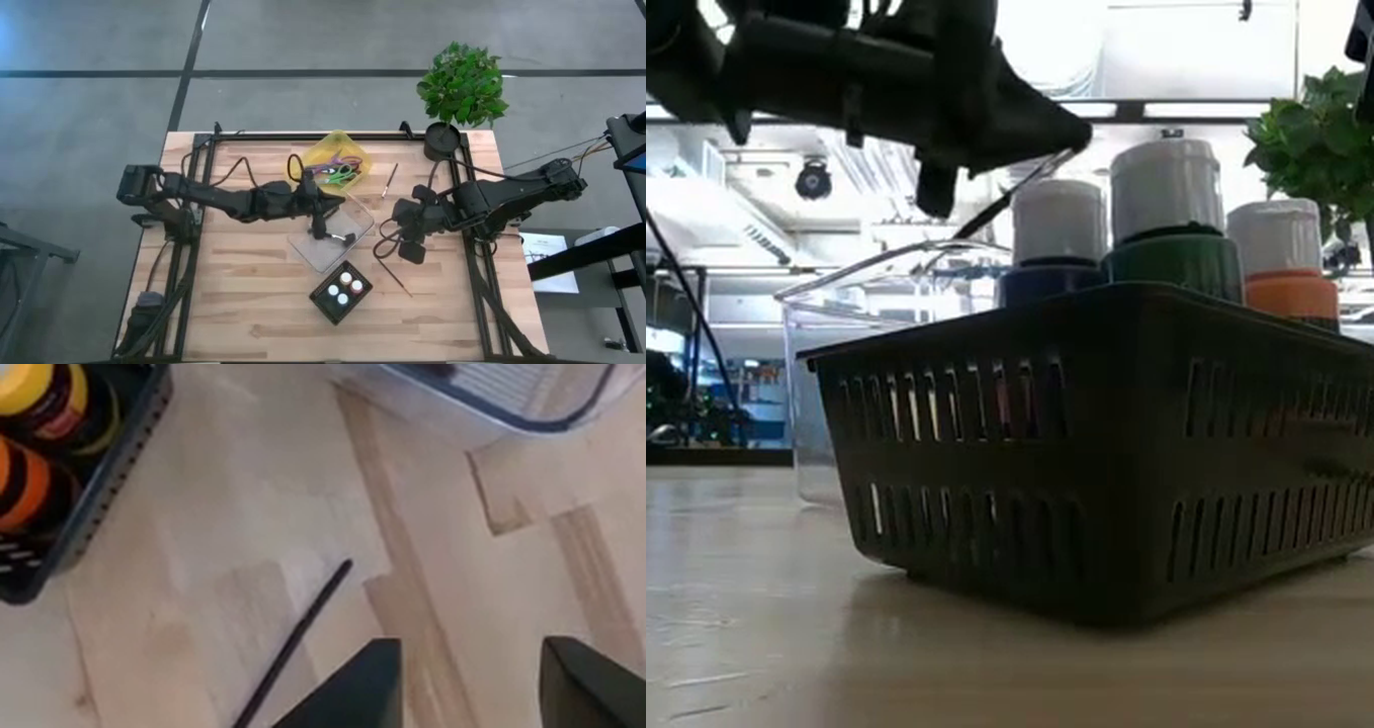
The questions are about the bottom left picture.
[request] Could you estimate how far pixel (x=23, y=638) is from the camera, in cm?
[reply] 32.6
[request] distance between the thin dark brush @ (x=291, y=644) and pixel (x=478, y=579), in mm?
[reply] 81
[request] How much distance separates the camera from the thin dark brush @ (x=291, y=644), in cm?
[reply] 31.2
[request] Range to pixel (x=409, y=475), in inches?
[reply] 12.4
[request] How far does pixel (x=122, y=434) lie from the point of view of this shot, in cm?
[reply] 27.6
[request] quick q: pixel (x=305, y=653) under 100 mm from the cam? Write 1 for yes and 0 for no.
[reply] 0
